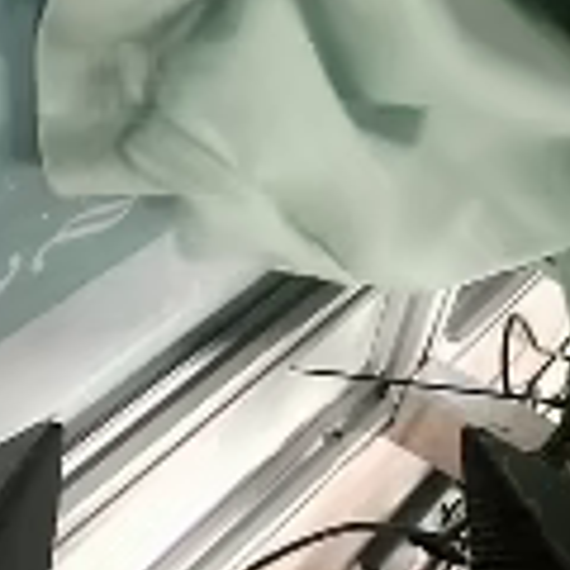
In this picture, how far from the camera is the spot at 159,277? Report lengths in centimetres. 27.2 centimetres
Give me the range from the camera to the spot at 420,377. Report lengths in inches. 19.1 inches
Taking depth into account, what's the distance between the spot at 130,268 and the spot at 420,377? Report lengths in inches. 9.8 inches
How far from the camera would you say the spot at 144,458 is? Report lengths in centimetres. 29.4 centimetres
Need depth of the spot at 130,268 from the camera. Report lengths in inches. 10.2 inches
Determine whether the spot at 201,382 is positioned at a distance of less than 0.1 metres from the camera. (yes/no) No
